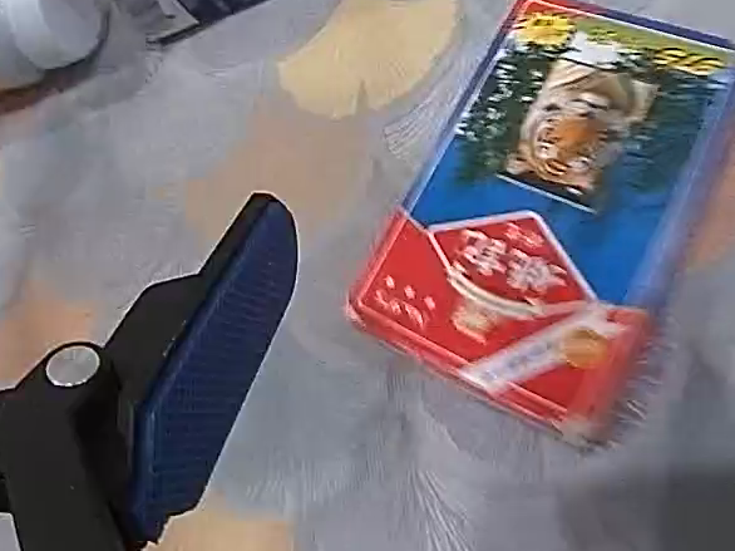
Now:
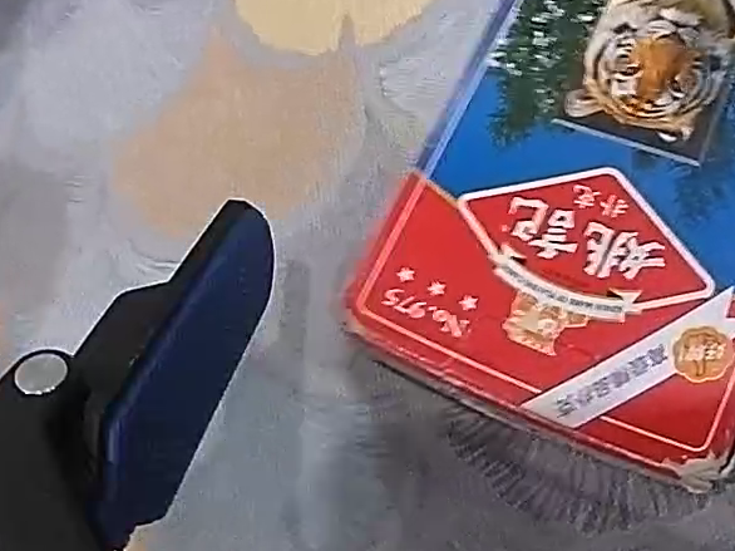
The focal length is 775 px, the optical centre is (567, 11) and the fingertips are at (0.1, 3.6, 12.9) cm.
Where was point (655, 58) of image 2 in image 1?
[572, 131]
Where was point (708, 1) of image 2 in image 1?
[616, 87]
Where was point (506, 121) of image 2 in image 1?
[464, 174]
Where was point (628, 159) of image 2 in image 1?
[545, 206]
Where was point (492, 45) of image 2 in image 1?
[459, 118]
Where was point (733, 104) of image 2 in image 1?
[624, 167]
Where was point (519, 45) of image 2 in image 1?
[478, 118]
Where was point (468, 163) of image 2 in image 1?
[436, 204]
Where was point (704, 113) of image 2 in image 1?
[602, 173]
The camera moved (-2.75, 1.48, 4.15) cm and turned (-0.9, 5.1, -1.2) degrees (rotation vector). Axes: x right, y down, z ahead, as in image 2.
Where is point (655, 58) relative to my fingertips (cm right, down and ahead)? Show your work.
Match in image 1: (572, 131)
Lens distortion: small
Corrected for the turn = (572, 131) rotated by (0.9, -5.1, 1.2) degrees = (501, 118)
Shift in x = 501 - 655 = -154 px
Pixels from centre = 501 - 567 = -66 px
Depth = (focal length × move right - pixels from centre × move ahead) / shift = (775 × (-2.75) - (-66) × 4.15) / (-154) = (-2131.25 - (-273.9)) / (-154) = -1857.35 / (-154) = 12.1 cm
Right of the camera = (x - centre x) × depth / focal length = (655 - 567) × 12.1 / 775 = 1.4 cm
Down from the camera = (y - centre y) × depth / focal length = (58 - 11) × 12.1 / 775 = 0.7 cm
From the fingertips = (right, down, depth) - fingertips = (1.4, 0.7, 12.1) - (0.1, 3.6, 12.9) = (1.3, -2.9, -0.8) cm
Between the fingers? no
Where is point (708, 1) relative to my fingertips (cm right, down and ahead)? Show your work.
Match in image 1: (616, 87)
Lens distortion: small
Corrected for the turn = (616, 87) rotated by (0.9, -5.1, 1.2) degrees = (545, 75)
Shift in x = 545 - 708 = -163 px
Pixels from centre = 545 - 567 = -22 px
Depth = (focal length × move right - pixels from centre × move ahead) / shift = (775 × (-2.75) - (-22) × 4.15) / (-163) = (-2131.25 - (-91.3)) / (-163) = -2039.95 / (-163) = 12.5 cm
Right of the camera = (x - centre x) × depth / focal length = (708 - 567) × 12.5 / 775 = 2.3 cm
Down from the camera = (y - centre y) × depth / focal length = (1 - 11) × 12.5 / 775 = -0.2 cm
From the fingertips = (right, down, depth) - fingertips = (2.3, -0.2, 12.5) - (0.1, 3.6, 12.9) = (2.2, -3.8, -0.4) cm
Between the fingers? no
